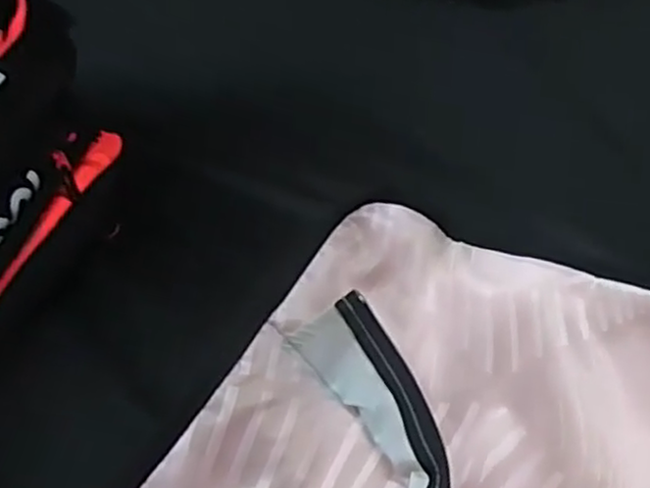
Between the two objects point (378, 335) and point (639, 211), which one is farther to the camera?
point (639, 211)

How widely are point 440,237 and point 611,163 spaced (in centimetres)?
22.1

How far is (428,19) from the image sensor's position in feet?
2.665

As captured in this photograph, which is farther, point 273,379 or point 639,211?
point 639,211

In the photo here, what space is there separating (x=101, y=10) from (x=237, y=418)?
46.0 cm

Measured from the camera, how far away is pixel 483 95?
71.9cm

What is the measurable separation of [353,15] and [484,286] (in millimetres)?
494

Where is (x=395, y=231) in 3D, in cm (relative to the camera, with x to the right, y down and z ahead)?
(4.7, -0.8, 45.5)

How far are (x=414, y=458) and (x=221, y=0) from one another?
58.6cm

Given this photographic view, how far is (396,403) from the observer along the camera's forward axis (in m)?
0.399

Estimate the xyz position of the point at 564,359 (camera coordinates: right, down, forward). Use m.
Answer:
(0.136, 0.066, 0.383)

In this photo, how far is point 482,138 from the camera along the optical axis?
68.3 cm

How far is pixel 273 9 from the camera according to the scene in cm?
81.6

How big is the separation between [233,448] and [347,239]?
139 mm

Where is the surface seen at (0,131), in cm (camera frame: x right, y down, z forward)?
(-21.4, -7.6, 56.1)

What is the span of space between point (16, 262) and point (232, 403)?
283mm

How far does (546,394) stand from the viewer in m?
0.380

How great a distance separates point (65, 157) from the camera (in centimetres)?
64.0

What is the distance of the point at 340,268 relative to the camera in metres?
0.442

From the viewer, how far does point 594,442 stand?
0.354 metres
